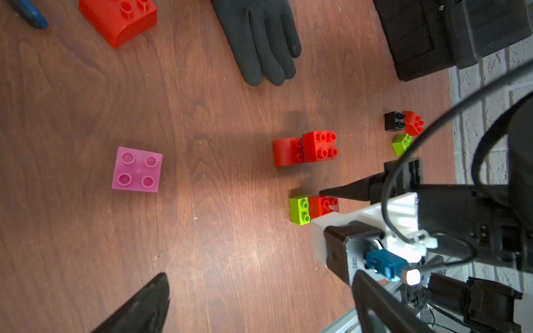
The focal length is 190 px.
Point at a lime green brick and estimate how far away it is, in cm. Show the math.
Pixel: (298, 204)
Opposite edges: (299, 196), (299, 224)
Apparent span = 224 - 196 = 28 px
Physical span: about 3.4 cm
Depth = focal length * physical span / apparent span = 190 * 3.4 / 28 = 23.1 cm
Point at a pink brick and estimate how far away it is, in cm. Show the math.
Pixel: (137, 164)
Opposite edges: (134, 190), (140, 150)
Apparent span = sqrt((140 - 134)^2 + (190 - 150)^2) = 40 px
Physical span: about 3.2 cm
Depth = focal length * physical span / apparent span = 190 * 3.2 / 40 = 15.2 cm
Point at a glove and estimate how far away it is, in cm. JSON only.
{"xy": [258, 22], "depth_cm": 20.5}
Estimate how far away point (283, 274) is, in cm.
24.8
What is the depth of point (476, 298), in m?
0.337
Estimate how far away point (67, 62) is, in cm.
14.8
